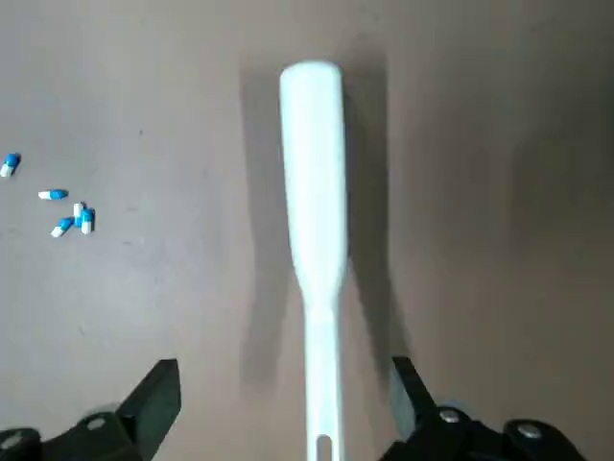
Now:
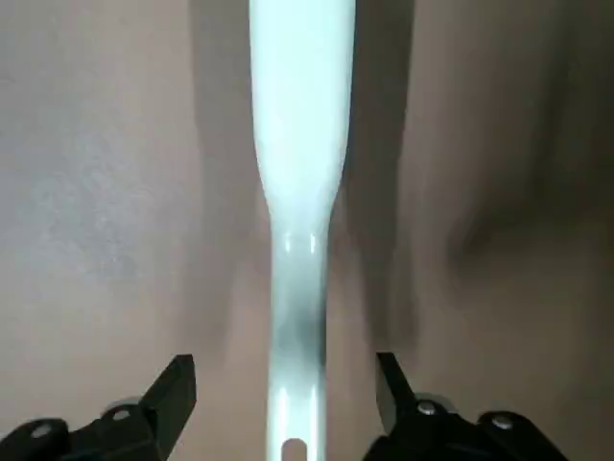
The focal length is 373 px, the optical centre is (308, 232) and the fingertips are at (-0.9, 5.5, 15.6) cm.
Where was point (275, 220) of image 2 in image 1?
[306, 302]
